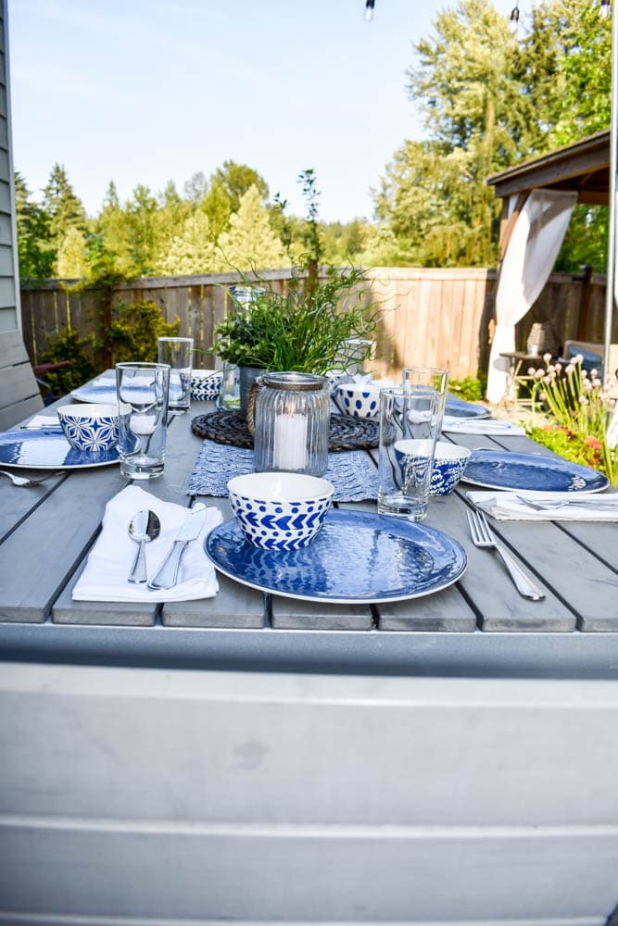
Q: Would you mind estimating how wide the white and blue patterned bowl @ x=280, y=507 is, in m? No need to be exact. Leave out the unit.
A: 0.1
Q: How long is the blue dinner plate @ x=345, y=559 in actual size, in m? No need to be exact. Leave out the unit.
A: 0.3
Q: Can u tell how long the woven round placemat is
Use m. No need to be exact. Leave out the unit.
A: 0.3
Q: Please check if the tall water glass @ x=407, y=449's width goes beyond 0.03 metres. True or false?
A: true
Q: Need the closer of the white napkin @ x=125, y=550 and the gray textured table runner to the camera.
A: white napkin
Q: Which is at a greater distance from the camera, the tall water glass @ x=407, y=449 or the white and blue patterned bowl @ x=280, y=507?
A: tall water glass
